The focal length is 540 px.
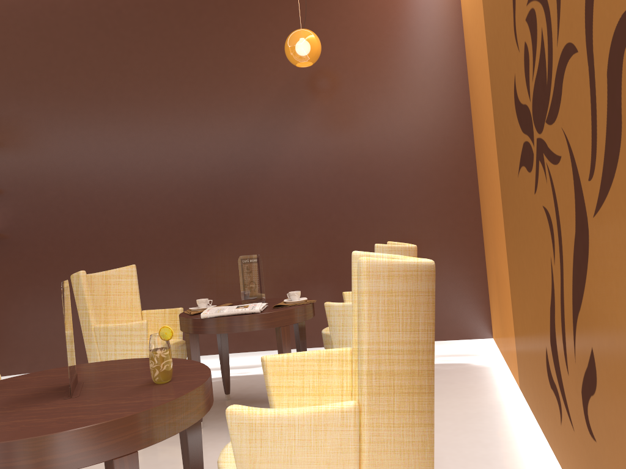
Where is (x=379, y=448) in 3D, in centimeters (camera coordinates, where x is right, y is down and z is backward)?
(16, 51, -130)

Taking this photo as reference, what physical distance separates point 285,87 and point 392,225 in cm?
159

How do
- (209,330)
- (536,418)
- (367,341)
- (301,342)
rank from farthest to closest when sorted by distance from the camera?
(301,342)
(209,330)
(536,418)
(367,341)

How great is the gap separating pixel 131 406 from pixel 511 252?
222 cm

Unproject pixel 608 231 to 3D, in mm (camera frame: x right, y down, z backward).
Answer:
(684, -6, -1254)

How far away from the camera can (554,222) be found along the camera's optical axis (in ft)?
5.97

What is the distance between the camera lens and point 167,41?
5.09m

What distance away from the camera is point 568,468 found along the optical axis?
1.96 m

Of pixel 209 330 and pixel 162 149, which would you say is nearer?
pixel 209 330

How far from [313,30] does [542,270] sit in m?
3.57

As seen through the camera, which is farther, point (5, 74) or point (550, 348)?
point (5, 74)

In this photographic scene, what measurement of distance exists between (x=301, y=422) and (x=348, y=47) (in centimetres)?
421

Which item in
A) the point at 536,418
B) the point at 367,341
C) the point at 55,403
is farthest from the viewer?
the point at 536,418

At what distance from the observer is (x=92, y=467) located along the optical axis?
111 inches

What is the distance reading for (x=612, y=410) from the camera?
1.35 m

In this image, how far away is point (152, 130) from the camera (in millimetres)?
5085

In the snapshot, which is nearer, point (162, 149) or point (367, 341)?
point (367, 341)

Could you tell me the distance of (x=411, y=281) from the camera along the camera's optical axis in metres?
1.33

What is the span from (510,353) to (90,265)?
373cm

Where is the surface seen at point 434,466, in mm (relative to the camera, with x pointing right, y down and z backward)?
(552, 1051, -2455)

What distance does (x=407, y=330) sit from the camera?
1.33 meters

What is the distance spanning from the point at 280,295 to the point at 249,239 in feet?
1.96

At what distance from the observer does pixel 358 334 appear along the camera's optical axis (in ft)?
4.21
